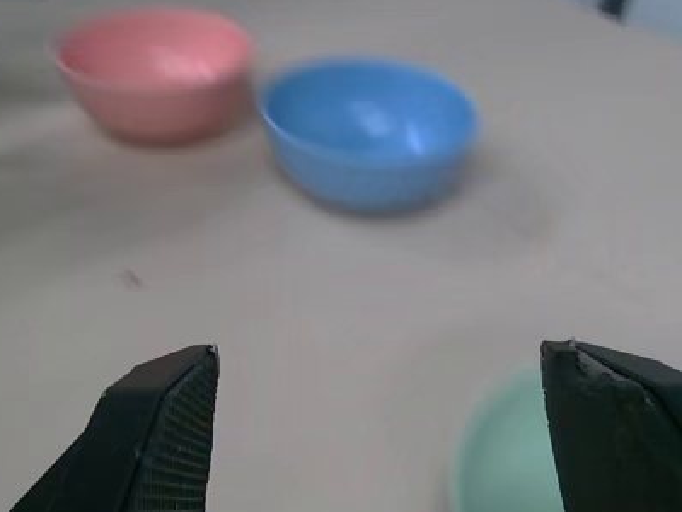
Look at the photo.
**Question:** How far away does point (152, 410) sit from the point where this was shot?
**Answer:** 2.8 in

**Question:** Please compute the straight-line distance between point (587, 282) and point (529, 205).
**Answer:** 2.9 in

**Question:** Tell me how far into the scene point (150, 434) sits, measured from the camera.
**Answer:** 2.7 in

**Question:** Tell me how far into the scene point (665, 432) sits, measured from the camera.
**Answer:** 2.7 in

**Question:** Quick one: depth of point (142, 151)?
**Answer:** 17.5 in

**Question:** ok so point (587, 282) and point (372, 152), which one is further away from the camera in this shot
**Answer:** point (372, 152)

